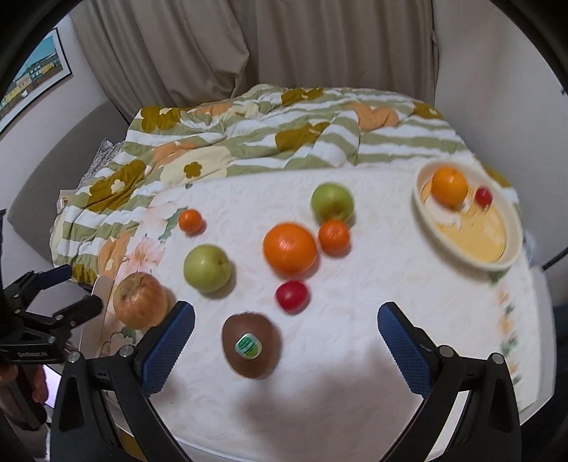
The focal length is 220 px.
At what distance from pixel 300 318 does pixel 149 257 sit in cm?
24.4

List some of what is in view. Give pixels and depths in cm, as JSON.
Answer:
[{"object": "rumpled green-striped quilt", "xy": [249, 139], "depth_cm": 73.9}, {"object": "lone small orange fruit", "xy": [191, 221], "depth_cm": 28.0}, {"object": "small glossy red fruit", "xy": [292, 296], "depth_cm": 20.6}, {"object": "tabletop", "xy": [355, 373], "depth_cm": 17.2}, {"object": "smaller orange fruit", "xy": [334, 237], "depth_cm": 22.6}, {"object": "large orange", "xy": [290, 247], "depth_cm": 21.3}]

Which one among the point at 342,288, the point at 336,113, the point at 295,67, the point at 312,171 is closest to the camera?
the point at 342,288

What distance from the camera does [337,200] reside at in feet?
0.768

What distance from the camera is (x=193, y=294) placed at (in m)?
0.247

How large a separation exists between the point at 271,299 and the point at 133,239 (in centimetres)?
27.5

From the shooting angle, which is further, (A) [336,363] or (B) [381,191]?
(B) [381,191]

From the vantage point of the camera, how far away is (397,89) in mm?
1011

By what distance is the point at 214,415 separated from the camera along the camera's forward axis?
163mm

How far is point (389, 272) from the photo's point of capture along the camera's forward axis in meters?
0.222

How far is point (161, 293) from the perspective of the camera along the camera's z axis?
21.9 centimetres

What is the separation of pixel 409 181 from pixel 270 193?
0.221 meters

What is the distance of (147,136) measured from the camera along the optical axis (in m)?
0.824

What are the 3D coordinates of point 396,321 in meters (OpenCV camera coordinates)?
(0.052, 0.036, 0.087)

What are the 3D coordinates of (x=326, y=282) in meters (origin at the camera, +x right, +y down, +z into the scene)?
(0.045, 0.043, 0.230)

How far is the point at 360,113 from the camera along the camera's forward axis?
0.694 meters

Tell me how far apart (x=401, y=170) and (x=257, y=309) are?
305mm

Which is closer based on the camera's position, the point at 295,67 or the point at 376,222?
the point at 376,222
